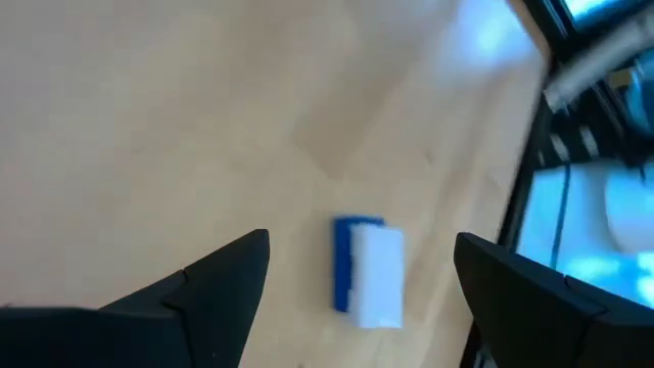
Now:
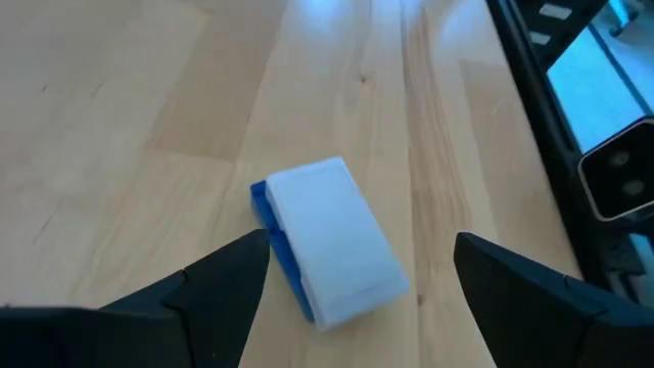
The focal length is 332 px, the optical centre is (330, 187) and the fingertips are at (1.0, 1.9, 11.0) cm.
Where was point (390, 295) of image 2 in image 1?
[393, 326]
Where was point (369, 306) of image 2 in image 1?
[383, 326]
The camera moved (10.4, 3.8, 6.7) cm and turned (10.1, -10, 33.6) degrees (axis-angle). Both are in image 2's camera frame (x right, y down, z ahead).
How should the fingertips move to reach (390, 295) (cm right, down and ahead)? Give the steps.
In image 1: (393, 326)
Lens distortion: small
Without the rotation = (393, 326) rotated by (-10.1, 10, -33.6) degrees = (559, 323)
Parallax in x = 559 - 390 = 169 px
Pixels from centre = 559 - 330 = 229 px
Depth = (focal length × move right - pixels from centre × move ahead) / parallax = (332 × 10.4 - 229 × 6.7) / 169 = (3452.8 - 1534.3) / 169 = 1918.5 / 169 = 11.4 cm
Right of the camera = (x - centre x) × depth / focal length = (390 - 330) × 11.4 / 332 = 2.1 cm
Down from the camera = (y - centre y) × depth / focal length = (295 - 187) × 11.4 / 332 = 3.7 cm
Offset = (right, down, depth) - fingertips = (2.1, 3.7, 11.4) - (1.0, 1.9, 11.0) = (1.1, 1.8, 0.4) cm
Would closing now pinch that exact spot? no
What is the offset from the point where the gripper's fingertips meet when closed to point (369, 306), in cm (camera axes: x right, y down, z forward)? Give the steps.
In image 1: (383, 326)
Lens distortion: small
Without the rotation = (383, 326) rotated by (-10.1, 10, -33.6) degrees = (548, 329)
Parallax in x = 548 - 369 = 179 px
Pixels from centre = 548 - 330 = 218 px
Depth = (focal length × move right - pixels from centre × move ahead) / parallax = (332 × 10.4 - 218 × 6.7) / 179 = (3452.8 - 1460.6) / 179 = 1992.2 / 179 = 11.1 cm
Right of the camera = (x - centre x) × depth / focal length = (369 - 330) × 11.1 / 332 = 1.3 cm
Down from the camera = (y - centre y) × depth / focal length = (306 - 187) × 11.1 / 332 = 4.0 cm
Offset = (right, down, depth) - fingertips = (1.3, 4.0, 11.1) - (1.0, 1.9, 11.0) = (0.3, 2.1, 0.1) cm
Would closing now pinch that exact spot? no
